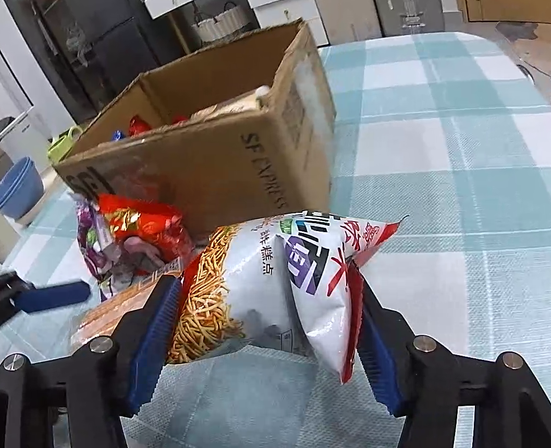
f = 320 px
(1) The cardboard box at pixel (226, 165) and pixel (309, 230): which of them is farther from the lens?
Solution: Looks like the cardboard box at pixel (226, 165).
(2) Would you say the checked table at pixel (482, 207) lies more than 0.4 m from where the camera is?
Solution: no
